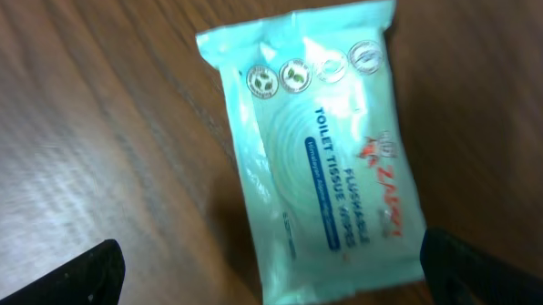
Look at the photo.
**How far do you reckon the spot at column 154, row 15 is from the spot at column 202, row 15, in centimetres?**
2.3 centimetres.

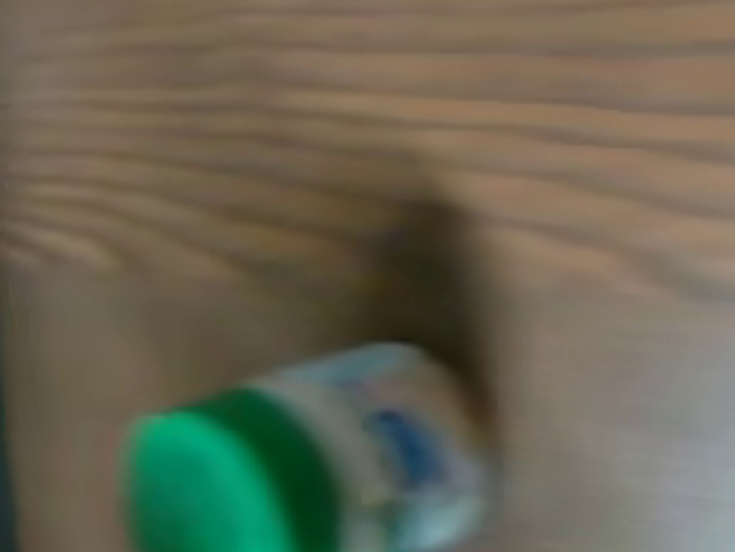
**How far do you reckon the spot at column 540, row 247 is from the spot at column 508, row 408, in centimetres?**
5.1 centimetres.

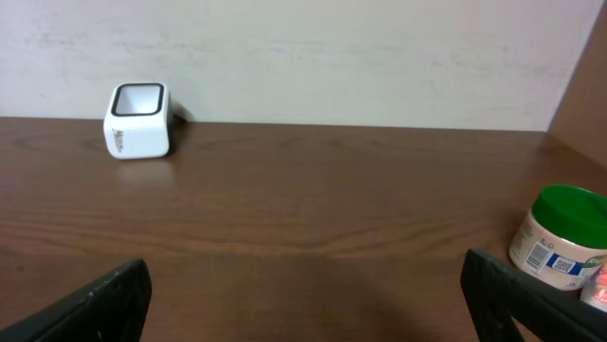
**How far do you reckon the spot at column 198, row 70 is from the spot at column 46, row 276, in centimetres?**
39.7 centimetres.

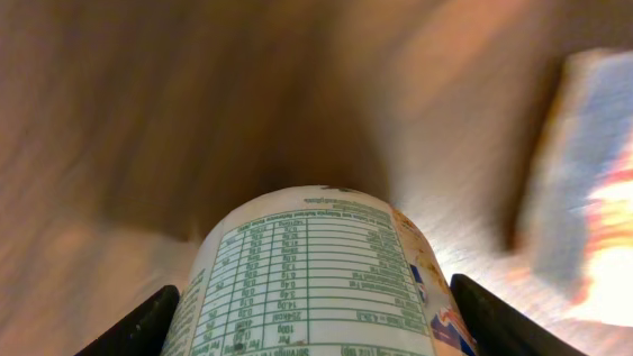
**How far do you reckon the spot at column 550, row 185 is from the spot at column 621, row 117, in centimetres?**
2.9 centimetres.

